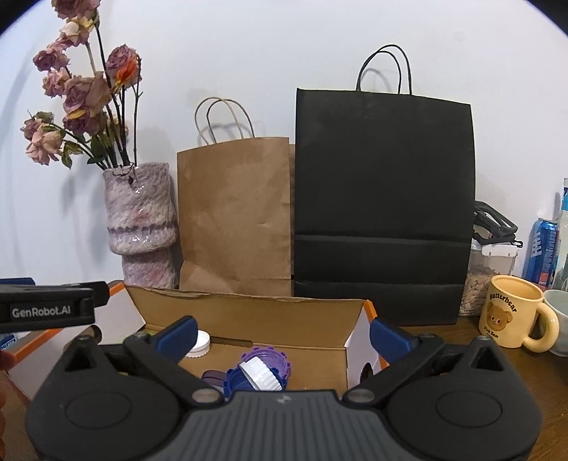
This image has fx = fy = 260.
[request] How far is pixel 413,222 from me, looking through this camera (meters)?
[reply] 0.315 m
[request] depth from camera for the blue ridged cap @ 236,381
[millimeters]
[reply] 207 mm
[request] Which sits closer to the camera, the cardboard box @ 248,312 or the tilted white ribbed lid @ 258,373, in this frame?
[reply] the tilted white ribbed lid
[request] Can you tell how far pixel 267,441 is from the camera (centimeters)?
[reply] 4.2 cm
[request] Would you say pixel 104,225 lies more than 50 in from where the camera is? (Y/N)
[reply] N
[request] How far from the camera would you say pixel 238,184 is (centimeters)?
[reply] 38.7 cm
